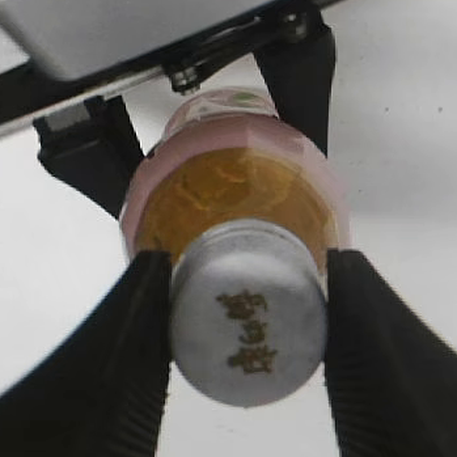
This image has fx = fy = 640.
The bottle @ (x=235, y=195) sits 3 cm from the gripper's fingertips.
